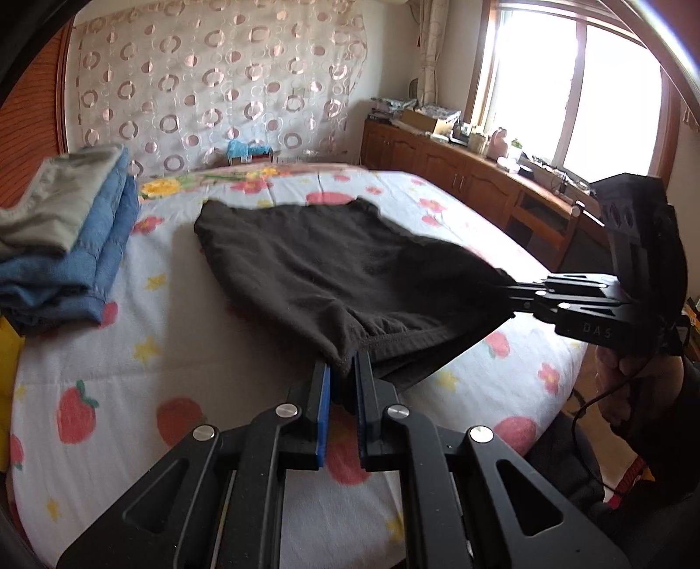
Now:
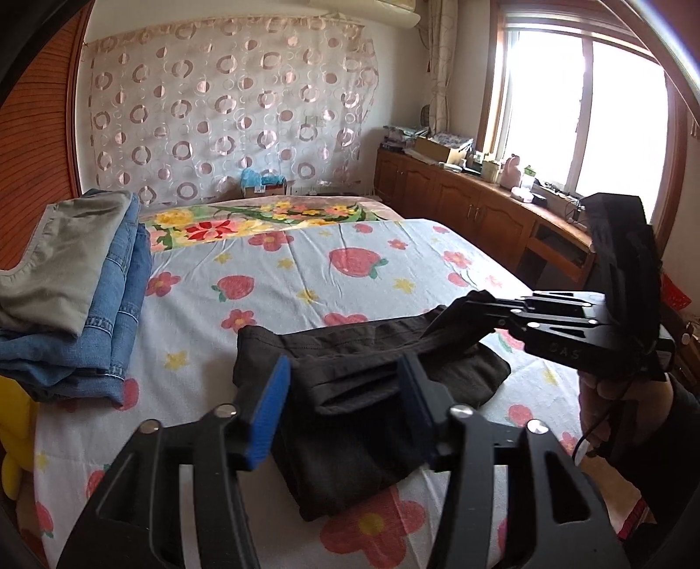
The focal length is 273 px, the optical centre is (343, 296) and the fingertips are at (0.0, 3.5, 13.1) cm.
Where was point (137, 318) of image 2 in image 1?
[122, 250]
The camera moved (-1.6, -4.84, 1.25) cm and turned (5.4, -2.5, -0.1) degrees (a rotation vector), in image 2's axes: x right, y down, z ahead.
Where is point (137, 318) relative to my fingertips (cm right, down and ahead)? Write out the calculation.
Same point in image 1: (122, 250)
Lens distortion: too large to triangulate
Depth by eye ~ 20.7 cm
Right of the camera ~ -19.9 cm
Down from the camera ~ 2.1 cm
Offset = (right, down, depth) - fingertips = (-19.9, 2.1, 20.7) - (0.0, 3.5, 13.1) = (-19.9, -1.4, 7.6) cm
Between the fingers? no
